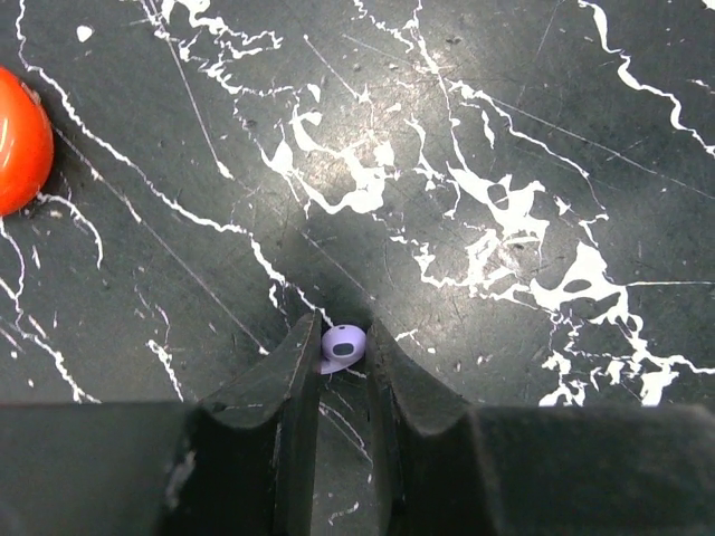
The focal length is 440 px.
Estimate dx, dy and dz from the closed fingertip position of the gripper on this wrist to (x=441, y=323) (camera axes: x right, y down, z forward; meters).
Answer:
(0.034, -0.001, 0.004)

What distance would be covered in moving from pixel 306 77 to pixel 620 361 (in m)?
0.149

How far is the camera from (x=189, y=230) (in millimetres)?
147

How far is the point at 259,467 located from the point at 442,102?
5.06 inches

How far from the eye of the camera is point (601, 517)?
0.029 meters

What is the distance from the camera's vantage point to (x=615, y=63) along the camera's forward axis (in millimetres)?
144

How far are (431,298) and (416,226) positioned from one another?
1.01 inches

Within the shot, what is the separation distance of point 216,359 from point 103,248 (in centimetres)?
5.3

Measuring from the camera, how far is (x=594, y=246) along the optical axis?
5.98 inches

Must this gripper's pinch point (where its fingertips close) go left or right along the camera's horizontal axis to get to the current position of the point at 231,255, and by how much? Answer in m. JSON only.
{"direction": "left", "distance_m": 0.038}

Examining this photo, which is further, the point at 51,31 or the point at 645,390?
the point at 645,390

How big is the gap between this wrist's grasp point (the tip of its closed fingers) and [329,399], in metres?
0.028

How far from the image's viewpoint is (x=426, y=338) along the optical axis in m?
0.154

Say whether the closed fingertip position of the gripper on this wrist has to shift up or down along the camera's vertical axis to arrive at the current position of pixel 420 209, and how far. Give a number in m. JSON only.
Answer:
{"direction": "up", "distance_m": 0.040}

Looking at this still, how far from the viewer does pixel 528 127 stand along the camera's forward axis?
14.6 centimetres

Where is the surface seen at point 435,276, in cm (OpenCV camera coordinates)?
(3.0, 0.2, 15.2)

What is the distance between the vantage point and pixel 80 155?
14.3cm

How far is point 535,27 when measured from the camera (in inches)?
5.59

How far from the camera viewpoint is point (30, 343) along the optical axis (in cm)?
15.0

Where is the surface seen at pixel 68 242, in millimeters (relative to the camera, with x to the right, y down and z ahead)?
(-95, -9, 146)

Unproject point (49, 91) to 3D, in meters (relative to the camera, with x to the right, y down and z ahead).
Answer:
(-0.097, -0.058, 0.140)

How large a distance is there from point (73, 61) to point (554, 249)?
17.1cm

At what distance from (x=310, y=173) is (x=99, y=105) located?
71 millimetres
